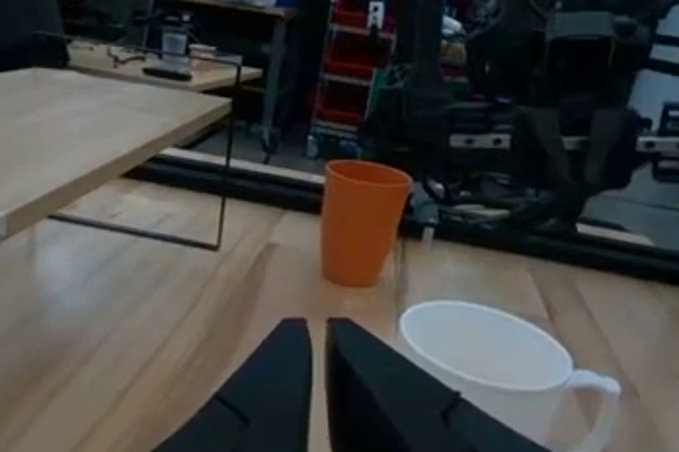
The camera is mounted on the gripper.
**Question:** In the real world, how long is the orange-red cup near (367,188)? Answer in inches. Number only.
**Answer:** 5

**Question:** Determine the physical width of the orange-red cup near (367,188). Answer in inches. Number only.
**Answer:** 3

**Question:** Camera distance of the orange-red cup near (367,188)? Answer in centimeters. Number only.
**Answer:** 54

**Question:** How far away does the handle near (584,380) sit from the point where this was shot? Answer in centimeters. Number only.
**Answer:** 31

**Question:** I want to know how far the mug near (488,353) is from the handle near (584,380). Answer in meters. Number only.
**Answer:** 0.05

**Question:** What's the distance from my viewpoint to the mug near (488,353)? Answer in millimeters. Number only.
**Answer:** 339

